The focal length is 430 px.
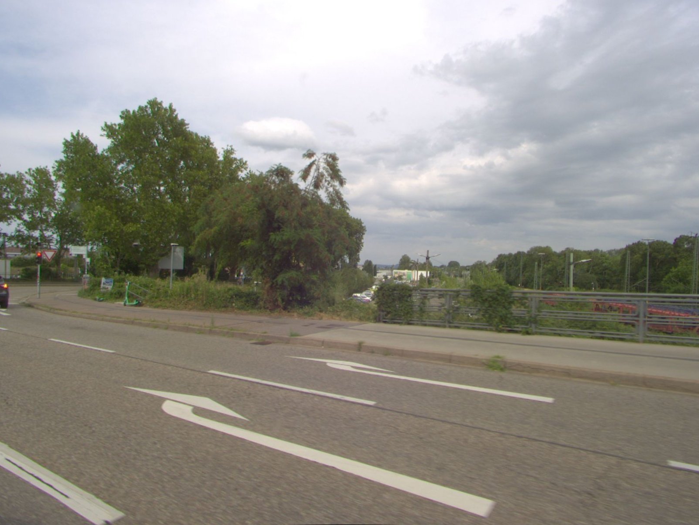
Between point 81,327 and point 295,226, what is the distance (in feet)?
23.6

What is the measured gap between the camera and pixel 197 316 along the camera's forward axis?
1528 cm

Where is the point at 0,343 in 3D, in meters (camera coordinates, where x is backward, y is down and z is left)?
(-9.23, 1.71, 7.65)

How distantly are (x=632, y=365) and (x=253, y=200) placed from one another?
42.1ft

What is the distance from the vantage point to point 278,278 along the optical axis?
1588cm

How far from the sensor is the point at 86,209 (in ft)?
146

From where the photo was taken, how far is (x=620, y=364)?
7367 millimetres

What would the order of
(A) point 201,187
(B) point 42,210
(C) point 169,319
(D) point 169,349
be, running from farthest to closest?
(B) point 42,210, (A) point 201,187, (C) point 169,319, (D) point 169,349

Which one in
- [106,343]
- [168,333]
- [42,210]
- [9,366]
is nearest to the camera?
[9,366]

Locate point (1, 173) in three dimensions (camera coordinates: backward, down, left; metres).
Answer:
(-55.14, -11.15, 45.27)

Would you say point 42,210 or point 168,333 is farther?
point 42,210

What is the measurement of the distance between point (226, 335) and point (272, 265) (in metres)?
5.04

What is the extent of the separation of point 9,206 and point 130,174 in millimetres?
24586

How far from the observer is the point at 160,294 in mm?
21069

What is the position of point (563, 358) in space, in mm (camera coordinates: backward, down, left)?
(-7825, 1683, -3885)

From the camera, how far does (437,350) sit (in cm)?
860

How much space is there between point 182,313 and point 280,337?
722 cm

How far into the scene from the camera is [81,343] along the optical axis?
958 centimetres

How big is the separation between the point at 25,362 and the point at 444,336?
855cm

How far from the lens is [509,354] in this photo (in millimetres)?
8177

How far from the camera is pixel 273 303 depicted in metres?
16.2

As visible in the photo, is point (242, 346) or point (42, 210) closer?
point (242, 346)

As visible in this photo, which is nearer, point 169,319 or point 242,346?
point 242,346
